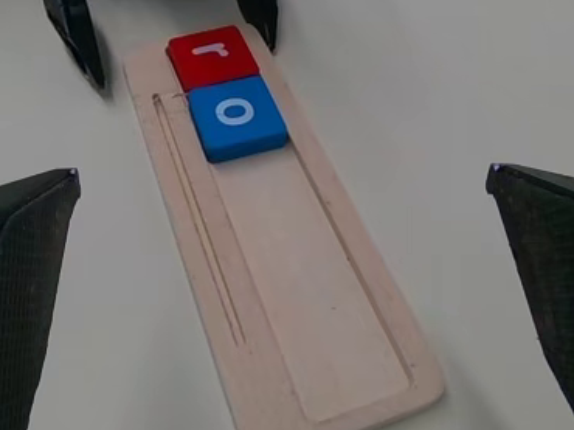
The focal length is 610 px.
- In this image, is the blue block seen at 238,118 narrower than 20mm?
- Nope
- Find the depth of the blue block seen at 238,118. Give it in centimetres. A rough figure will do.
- Roughly 22cm.
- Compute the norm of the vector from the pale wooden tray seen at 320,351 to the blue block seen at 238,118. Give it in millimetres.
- The distance is about 86mm.
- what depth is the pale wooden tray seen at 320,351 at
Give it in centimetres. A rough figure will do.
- 18cm, roughly.
